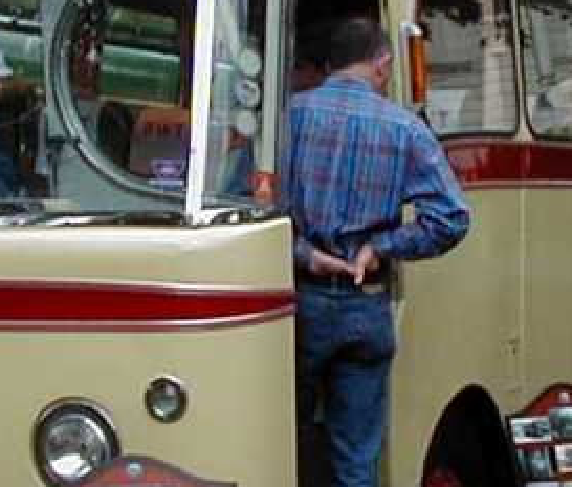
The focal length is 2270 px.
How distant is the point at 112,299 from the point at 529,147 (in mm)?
2820

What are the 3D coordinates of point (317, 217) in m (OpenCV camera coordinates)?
(0.10, -0.08, 7.01)

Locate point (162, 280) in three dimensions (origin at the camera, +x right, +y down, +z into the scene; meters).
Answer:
(-0.34, 0.10, 6.32)

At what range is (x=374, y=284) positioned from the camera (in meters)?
7.03

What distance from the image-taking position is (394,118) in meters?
7.09

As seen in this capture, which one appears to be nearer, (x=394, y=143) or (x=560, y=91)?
(x=394, y=143)

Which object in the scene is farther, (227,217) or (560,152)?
(560,152)

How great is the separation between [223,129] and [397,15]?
1207 millimetres

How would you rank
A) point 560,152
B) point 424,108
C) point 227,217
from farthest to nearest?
point 560,152, point 424,108, point 227,217

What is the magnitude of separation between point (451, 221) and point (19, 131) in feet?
4.46

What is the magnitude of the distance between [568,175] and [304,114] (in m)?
2.41

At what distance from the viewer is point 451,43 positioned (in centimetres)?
812

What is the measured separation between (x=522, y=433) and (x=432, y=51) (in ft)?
4.88

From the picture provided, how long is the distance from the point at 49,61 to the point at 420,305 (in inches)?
63.5

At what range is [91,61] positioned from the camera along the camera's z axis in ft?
22.2

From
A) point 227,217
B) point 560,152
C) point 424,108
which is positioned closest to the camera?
point 227,217

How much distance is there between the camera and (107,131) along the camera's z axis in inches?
262

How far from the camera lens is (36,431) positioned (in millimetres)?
6466

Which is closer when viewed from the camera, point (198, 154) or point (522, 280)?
point (198, 154)

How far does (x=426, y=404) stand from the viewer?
25.2 feet

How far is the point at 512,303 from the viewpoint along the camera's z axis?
8.54 m

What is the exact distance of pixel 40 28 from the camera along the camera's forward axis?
6.85 m

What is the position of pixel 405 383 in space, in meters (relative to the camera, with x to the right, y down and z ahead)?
(0.39, 0.46, 7.49)
